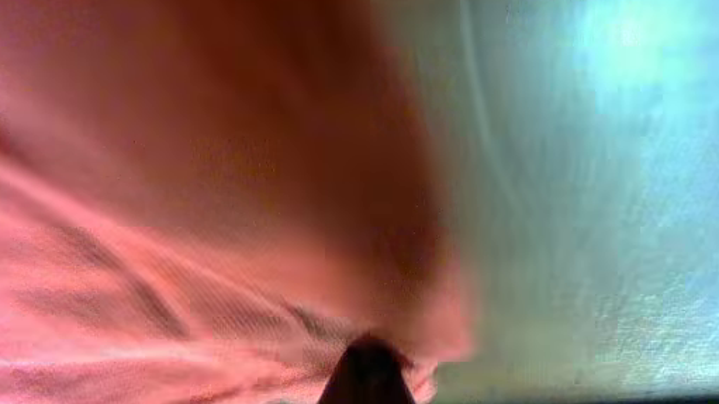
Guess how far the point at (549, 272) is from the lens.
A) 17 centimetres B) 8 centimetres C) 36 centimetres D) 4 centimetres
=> B) 8 centimetres
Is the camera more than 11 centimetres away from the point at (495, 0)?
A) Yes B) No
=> B) No
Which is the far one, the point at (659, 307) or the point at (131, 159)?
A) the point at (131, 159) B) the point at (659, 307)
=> B) the point at (659, 307)
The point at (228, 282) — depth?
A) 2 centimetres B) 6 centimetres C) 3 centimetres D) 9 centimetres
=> D) 9 centimetres
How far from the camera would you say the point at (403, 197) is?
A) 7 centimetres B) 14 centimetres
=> A) 7 centimetres
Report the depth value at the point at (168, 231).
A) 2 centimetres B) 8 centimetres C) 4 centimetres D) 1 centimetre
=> B) 8 centimetres
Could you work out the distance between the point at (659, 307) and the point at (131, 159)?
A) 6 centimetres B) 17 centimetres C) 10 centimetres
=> C) 10 centimetres
